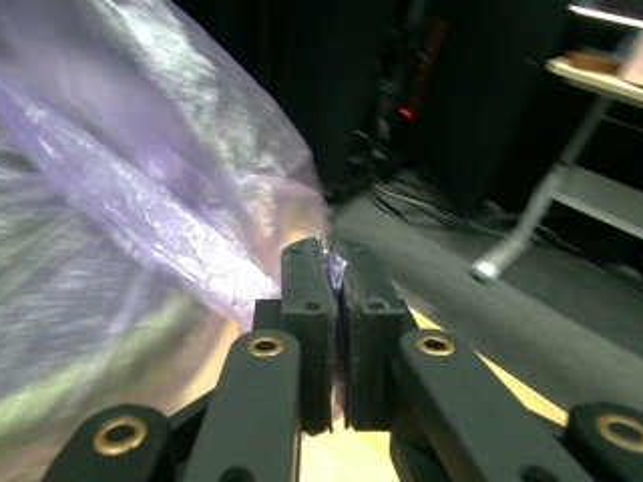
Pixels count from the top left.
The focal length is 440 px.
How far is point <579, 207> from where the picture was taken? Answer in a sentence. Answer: Looking through the camera, point <579, 207> is about 167.5 cm away.
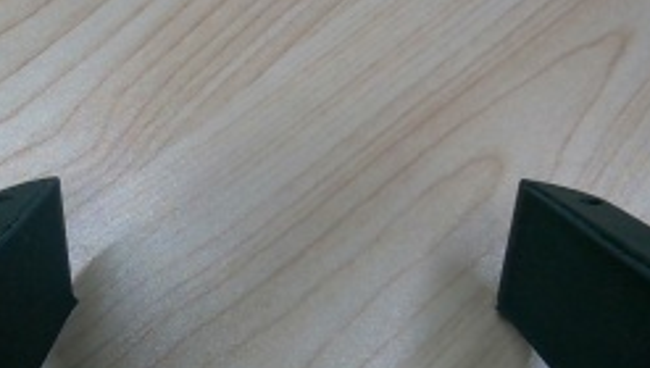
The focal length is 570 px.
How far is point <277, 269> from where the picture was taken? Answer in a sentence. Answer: Looking through the camera, point <277, 269> is about 10.6 cm away.
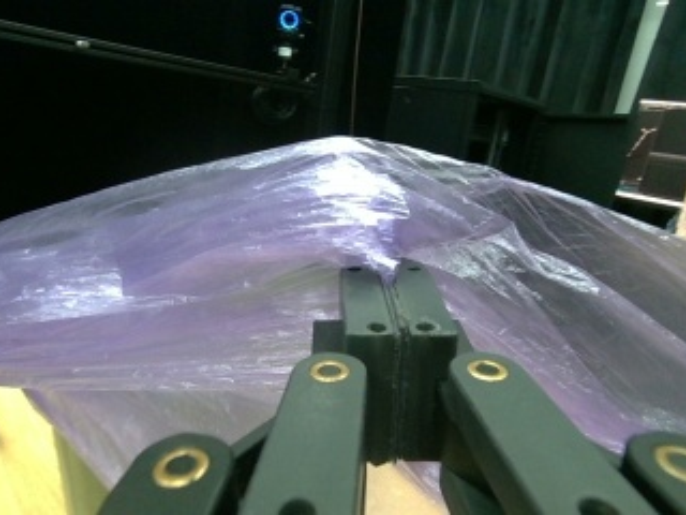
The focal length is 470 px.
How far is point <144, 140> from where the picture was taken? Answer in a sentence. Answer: Looking through the camera, point <144, 140> is about 137.4 cm away.
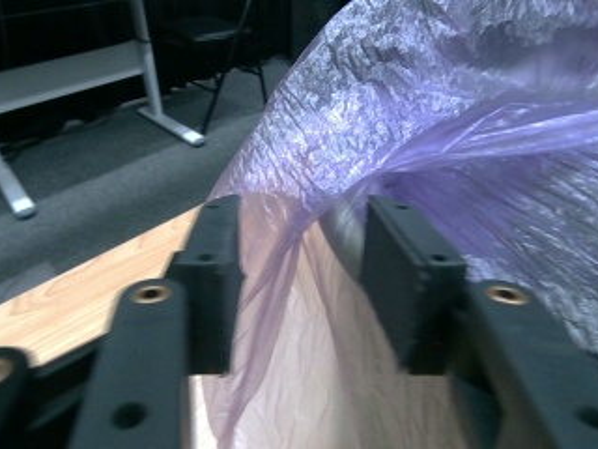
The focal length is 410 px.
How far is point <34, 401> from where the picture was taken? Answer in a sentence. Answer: Looking through the camera, point <34, 401> is about 5.8 cm away.
